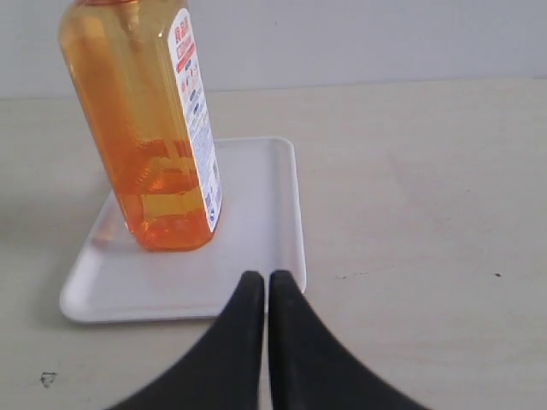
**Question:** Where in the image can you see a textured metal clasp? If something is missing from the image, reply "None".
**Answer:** None

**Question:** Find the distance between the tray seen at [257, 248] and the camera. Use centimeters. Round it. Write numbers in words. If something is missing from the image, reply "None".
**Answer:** Thirty-seven centimetres

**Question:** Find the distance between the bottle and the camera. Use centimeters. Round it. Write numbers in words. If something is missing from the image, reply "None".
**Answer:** Thirty-one centimetres

